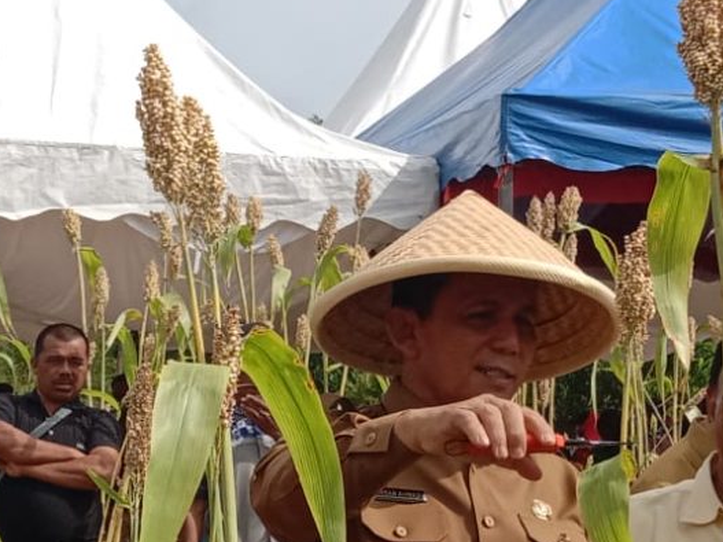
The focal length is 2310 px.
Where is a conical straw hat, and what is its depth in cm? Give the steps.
Location: (468, 253)
Edge pixels: (316, 301), (608, 288)
Span in the image = sqrt((608 - 316)^2 + (301 - 288)^2) = 292 px
Real span ≈ 43.8 cm
Distance from the camera = focal length * real span / span in the image = 2310 * 43.8 / 292 = 346.5 cm
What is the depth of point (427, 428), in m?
2.926
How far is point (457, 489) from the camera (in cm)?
346.1
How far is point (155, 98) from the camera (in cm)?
253.1
